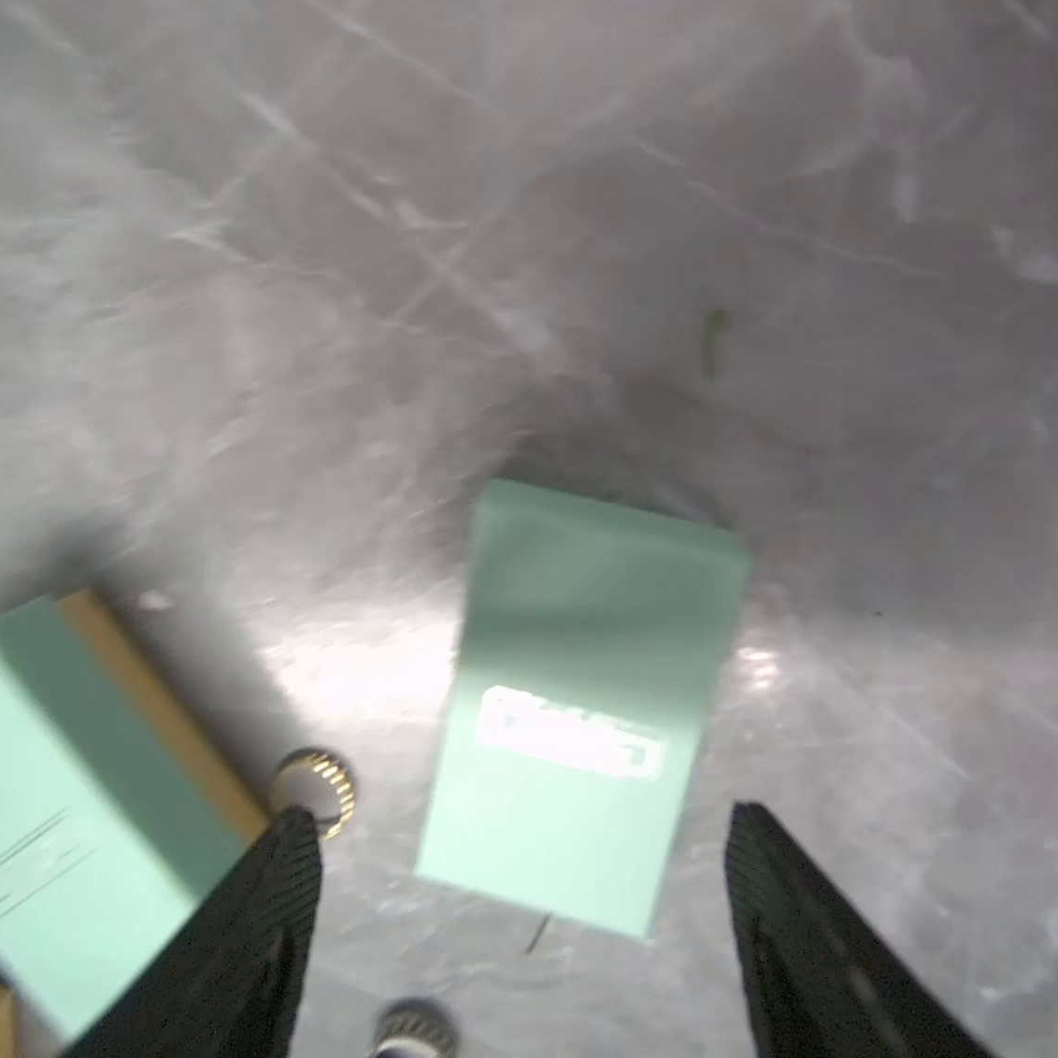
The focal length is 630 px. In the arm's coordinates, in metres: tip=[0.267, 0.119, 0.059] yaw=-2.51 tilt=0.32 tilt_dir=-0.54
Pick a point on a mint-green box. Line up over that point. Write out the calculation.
Mint-green box: pixel (584, 709)
Going straight down, the gripper lands at: (525, 729)
Offset right in the image: about 0.011 m
Offset up in the image: about 0.005 m
Image right, in the arm's axes = (cos(yaw), sin(yaw)) = (cos(-2.51), sin(-2.51)) = (-0.807, -0.590)
Image up, in the arm's axes = (-sin(yaw), cos(yaw)) = (0.590, -0.807)
Move = offset right * image right + offset up * image up = 0.011 * (-0.807, -0.590) + 0.005 * (0.590, -0.807) = (-0.006, -0.011) m
New position = tip + move = (0.267, 0.119) + (-0.006, -0.011) = (0.261, 0.108) m
Distance to move = sqrt((-0.006)^2 + (-0.011)^2) = 0.013 m
Already lined up (within 0.02 m)? 0.013 < 0.02, so yes
